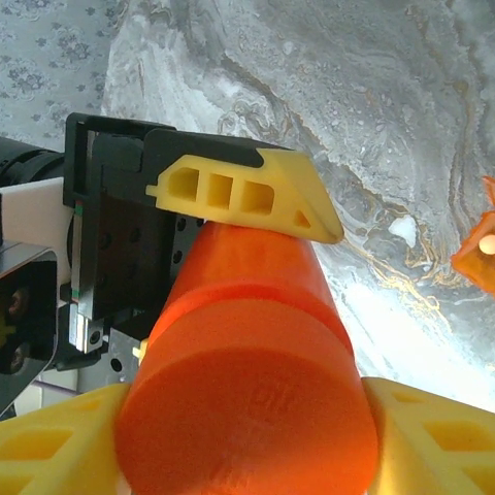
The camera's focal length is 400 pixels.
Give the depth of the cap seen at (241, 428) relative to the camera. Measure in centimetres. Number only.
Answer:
7.2
